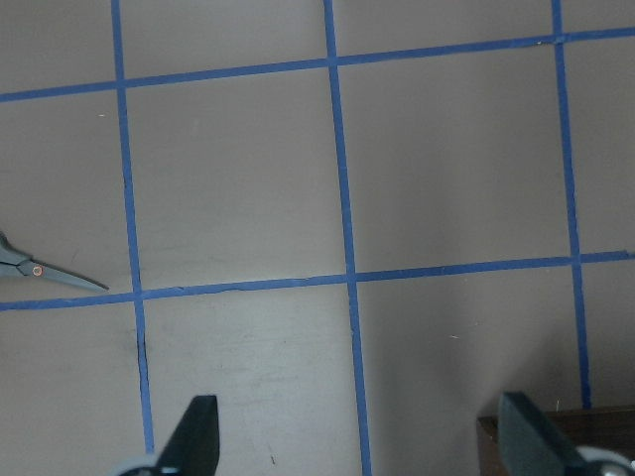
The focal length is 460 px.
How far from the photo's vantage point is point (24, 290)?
20.73 inches

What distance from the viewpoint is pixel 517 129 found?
0.496 metres

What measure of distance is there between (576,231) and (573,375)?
0.507 feet

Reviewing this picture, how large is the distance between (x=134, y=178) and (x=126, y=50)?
0.146 m

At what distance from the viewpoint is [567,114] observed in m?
0.493

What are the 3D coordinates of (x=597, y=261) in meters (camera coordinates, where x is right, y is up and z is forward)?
(0.296, -0.026, 0.491)

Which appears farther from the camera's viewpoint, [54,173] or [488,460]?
[54,173]

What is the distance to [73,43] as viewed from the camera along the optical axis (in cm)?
52.4

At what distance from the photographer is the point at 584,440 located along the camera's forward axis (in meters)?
0.428

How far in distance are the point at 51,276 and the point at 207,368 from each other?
208 mm

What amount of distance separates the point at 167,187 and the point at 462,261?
338mm

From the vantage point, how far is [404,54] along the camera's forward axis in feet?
1.653

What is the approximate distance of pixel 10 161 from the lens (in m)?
0.528

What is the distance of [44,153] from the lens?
1.724 feet

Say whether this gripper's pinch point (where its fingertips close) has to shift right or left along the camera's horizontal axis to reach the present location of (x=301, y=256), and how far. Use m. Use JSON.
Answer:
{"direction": "left", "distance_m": 0.035}

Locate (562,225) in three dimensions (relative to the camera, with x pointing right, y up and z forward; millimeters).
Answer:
(258, 13, 493)

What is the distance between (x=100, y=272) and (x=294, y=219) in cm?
22.9

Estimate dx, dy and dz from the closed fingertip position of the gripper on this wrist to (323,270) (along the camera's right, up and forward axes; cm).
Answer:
(-1.0, 2.2, 34.6)

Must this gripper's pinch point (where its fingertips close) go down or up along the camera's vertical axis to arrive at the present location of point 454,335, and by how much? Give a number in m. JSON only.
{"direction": "down", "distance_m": 0.049}

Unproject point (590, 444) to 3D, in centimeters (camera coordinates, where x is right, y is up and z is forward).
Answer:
(24.9, -19.2, 42.2)

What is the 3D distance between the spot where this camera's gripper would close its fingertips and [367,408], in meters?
0.368

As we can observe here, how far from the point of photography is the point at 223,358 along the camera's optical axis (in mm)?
513

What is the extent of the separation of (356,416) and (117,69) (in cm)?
47.3
